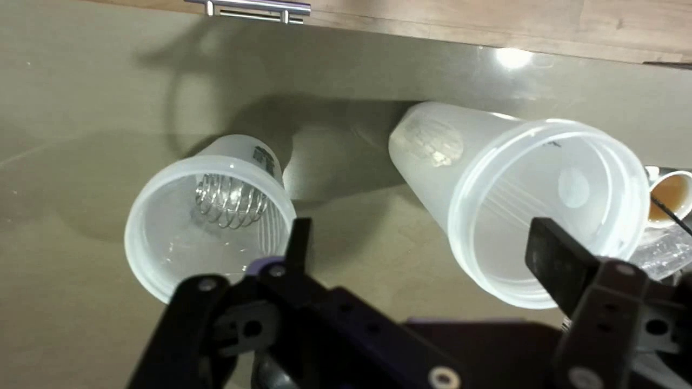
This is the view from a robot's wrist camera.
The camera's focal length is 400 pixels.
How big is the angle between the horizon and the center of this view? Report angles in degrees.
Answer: 68
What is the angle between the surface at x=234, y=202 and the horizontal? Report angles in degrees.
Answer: 13
